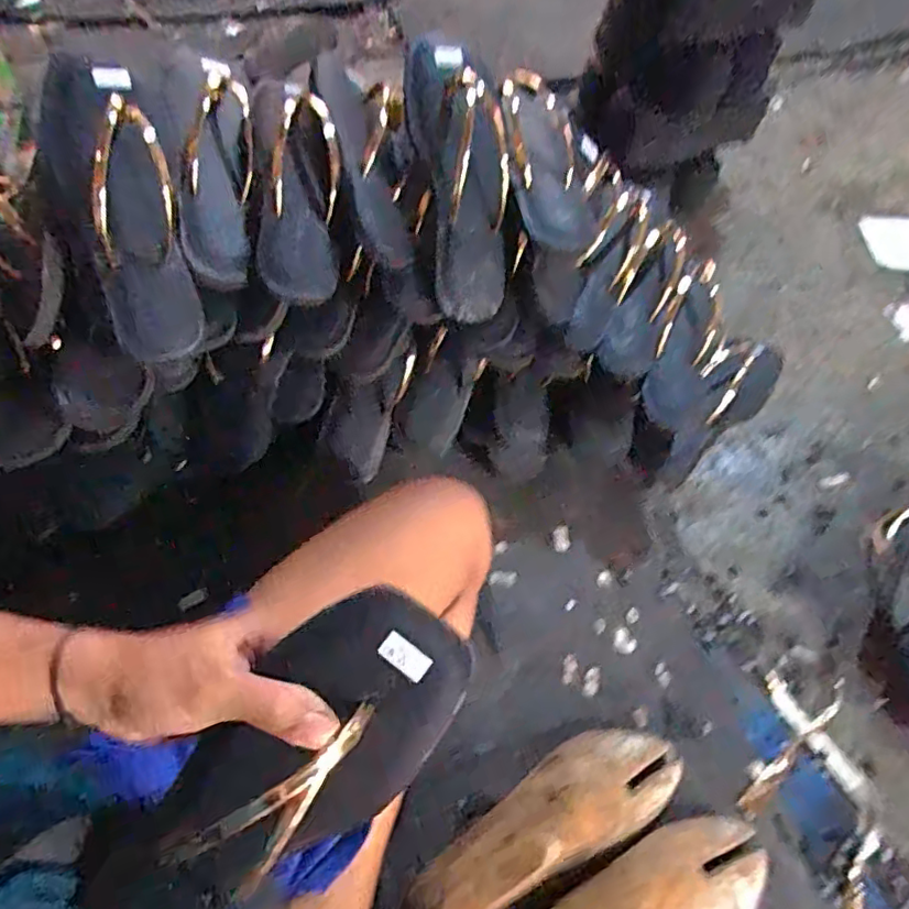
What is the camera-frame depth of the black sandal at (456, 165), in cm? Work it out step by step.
Edge pixels: (435, 40), (480, 323)
Real size parallel to the image plane ≈ 24.2 cm
Apparent size = √((480 − 435)² + (323 − 40)²) = 287 px
Focal length ≈ 640 px
Distance from the camera = focal length × real size ÷ apparent size = 640 × 24.2 ÷ 287 = 54.0 cm
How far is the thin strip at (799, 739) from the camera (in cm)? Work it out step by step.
Edge pixels: (775, 675), (743, 816)
Real size parallel to the image plane ≈ 12.9 cm
Apparent size = √((775 − 743)² + (816 − 675)²) = 145 px
Distance from the camera = focal length × real size ÷ apparent size = 640 × 12.9 ÷ 145 = 56.9 cm
